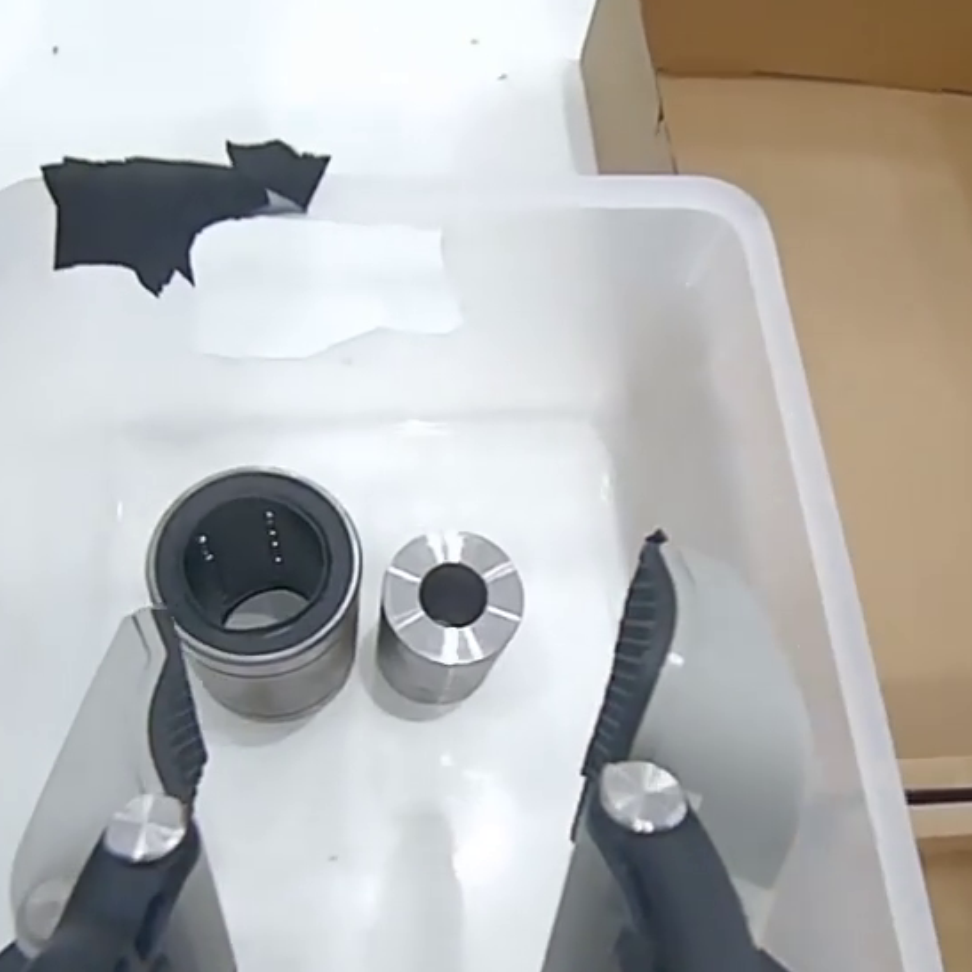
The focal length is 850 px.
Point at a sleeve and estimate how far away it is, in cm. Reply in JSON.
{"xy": [450, 613], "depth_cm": 22.8}
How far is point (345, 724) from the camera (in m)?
0.261
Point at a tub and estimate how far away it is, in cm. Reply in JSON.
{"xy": [384, 452], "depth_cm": 29.0}
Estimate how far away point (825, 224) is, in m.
0.337
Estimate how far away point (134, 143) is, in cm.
32.8
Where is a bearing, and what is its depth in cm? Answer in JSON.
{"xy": [253, 590], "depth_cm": 24.0}
